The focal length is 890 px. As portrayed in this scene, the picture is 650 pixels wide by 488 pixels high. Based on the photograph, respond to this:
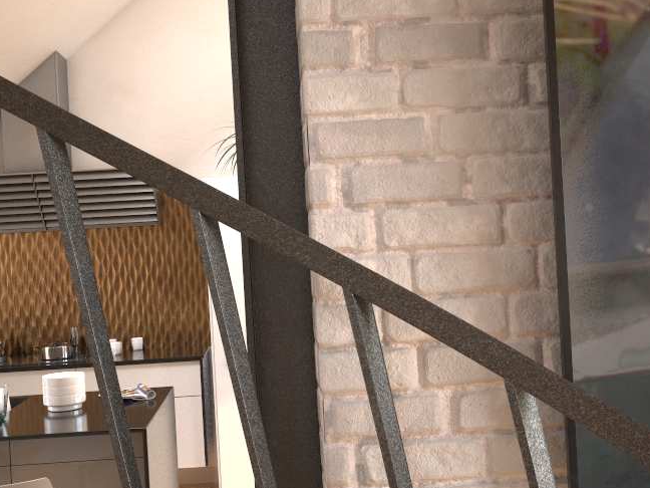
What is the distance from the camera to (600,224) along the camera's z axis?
1313 millimetres

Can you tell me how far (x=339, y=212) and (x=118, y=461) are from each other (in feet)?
1.61

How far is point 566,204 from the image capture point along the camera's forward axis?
1308 mm

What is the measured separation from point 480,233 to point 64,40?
192 inches

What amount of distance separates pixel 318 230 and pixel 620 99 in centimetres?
48

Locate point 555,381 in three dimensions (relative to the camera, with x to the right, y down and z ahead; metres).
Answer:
(0.30, 0.18, 1.17)

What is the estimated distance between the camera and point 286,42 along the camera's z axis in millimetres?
1523

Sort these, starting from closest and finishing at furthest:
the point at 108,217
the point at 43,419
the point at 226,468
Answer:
1. the point at 43,419
2. the point at 226,468
3. the point at 108,217

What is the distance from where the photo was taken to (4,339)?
5.96 meters

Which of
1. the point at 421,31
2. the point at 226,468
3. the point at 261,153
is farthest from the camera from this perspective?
the point at 226,468

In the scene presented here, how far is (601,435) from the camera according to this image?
3.76 ft

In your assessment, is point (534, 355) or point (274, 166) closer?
point (534, 355)

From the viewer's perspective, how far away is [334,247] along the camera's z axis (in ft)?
4.49

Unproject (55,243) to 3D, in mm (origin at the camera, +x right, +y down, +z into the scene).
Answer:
(-1830, -4, 5980)

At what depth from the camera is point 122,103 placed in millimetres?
6011

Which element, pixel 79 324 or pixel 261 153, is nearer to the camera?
pixel 261 153

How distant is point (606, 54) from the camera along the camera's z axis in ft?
4.28

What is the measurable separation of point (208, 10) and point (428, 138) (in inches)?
196

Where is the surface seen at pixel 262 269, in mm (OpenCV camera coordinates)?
(-108, 44, 1520)

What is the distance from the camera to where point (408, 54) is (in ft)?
4.51

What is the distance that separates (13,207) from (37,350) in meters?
0.99

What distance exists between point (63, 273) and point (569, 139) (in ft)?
16.9

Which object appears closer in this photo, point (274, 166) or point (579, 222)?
point (579, 222)
